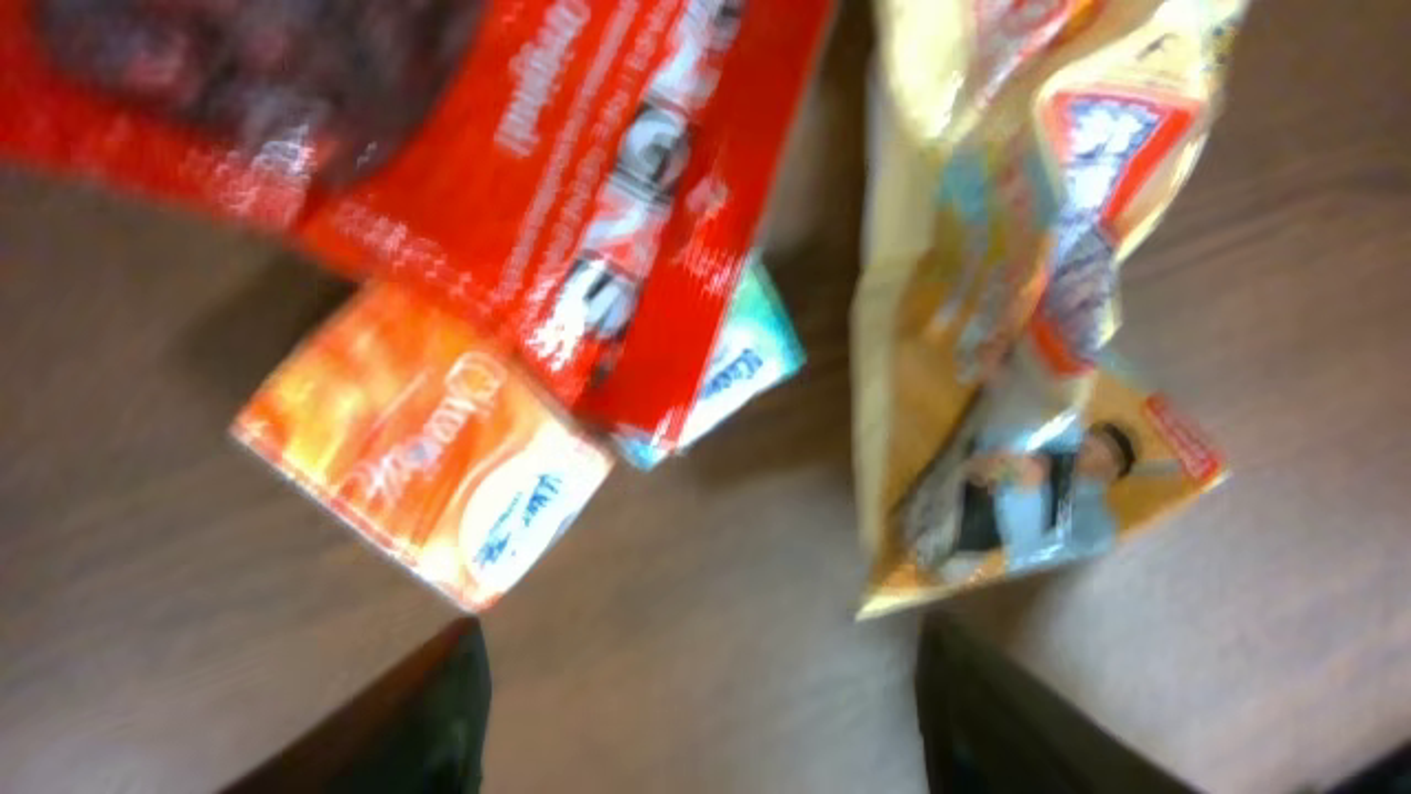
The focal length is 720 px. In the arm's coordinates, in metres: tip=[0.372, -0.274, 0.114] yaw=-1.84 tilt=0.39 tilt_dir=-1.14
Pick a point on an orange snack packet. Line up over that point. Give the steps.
Orange snack packet: pixel (413, 433)
Going straight down, the gripper lands at: (591, 455)
Error right in the picture ≈ -0.043 m
Error up in the picture ≈ 0.009 m
Picture right, in the arm's axes = (cos(yaw), sin(yaw)) = (cos(-1.84), sin(-1.84)) = (-0.266, -0.964)
Picture up, in the arm's axes = (-sin(yaw), cos(yaw)) = (0.964, -0.266)
Move = error right × picture right + error up × picture up = -0.043 × (-0.266, -0.964) + 0.009 × (0.964, -0.266) = (0.020, 0.039) m
New position = tip + move = (0.372, -0.274) + (0.020, 0.039) = (0.392, -0.235) m
Distance to move = √(0.020² + 0.039²) = 0.044 m
Lined up to begin with (within 0.02 m)? 0.044 ≥ 0.02, so no
